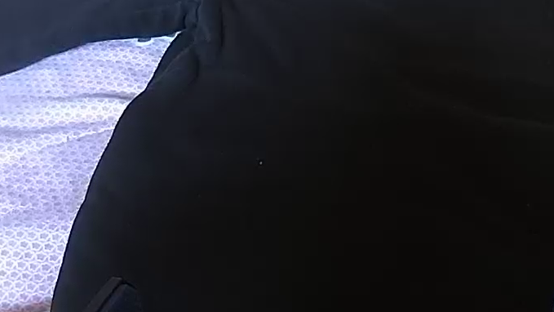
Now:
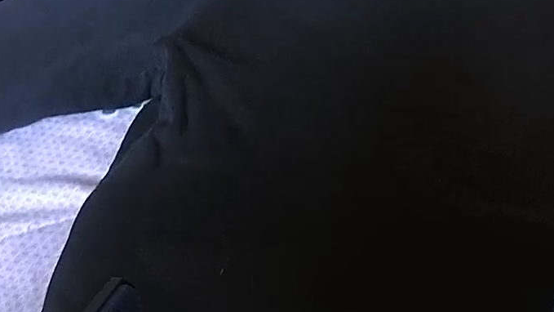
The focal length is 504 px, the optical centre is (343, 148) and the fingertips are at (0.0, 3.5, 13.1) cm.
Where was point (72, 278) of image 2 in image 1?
[111, 180]
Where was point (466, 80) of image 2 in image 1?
[476, 17]
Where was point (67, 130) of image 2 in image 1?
[104, 55]
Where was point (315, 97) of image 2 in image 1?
[340, 26]
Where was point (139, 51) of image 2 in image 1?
out of view
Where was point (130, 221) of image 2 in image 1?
[165, 135]
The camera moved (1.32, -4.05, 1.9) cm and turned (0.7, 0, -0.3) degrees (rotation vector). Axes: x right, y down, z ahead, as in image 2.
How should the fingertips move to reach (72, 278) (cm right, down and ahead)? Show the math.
Match in image 1: (111, 180)
Lens distortion: too large to triangulate
Estimated depth ≈ 17.4 cm
Right of the camera ≈ -10.8 cm
Down from the camera ≈ 5.1 cm
Offset = (right, down, depth) - fingertips = (-10.8, 5.1, 17.4) - (0.0, 3.5, 13.1) = (-10.8, 1.6, 4.3) cm
If I closed now, would that point be between the fingertips? no
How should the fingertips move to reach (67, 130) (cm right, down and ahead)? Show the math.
Match in image 1: (104, 55)
Lens distortion: too large to triangulate
Estimated depth ≈ 24.2 cm
Right of the camera ≈ -14.9 cm
Down from the camera ≈ -1.0 cm
Offset = (right, down, depth) - fingertips = (-14.9, -1.0, 24.2) - (0.0, 3.5, 13.1) = (-14.9, -4.5, 11.1) cm
If I closed now, would that point be between the fingertips? no
